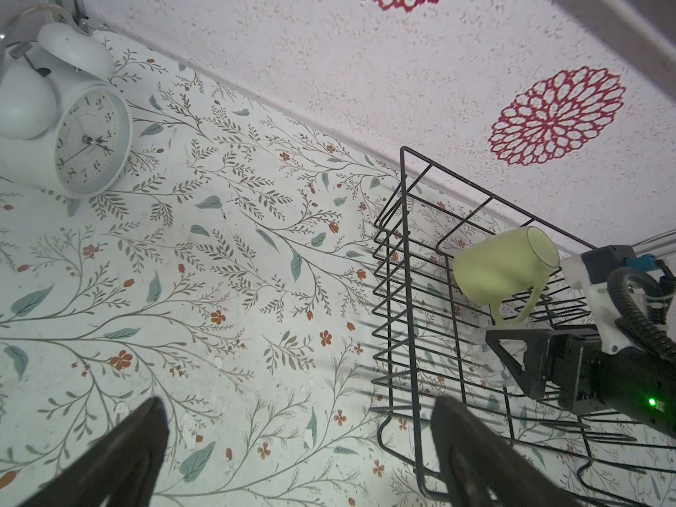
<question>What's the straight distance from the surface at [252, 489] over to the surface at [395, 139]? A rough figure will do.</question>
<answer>510 mm</answer>
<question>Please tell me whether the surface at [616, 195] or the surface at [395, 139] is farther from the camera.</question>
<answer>the surface at [616, 195]</answer>
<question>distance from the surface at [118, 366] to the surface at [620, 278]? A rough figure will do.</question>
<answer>431 mm</answer>
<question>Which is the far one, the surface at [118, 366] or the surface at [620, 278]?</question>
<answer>the surface at [620, 278]</answer>
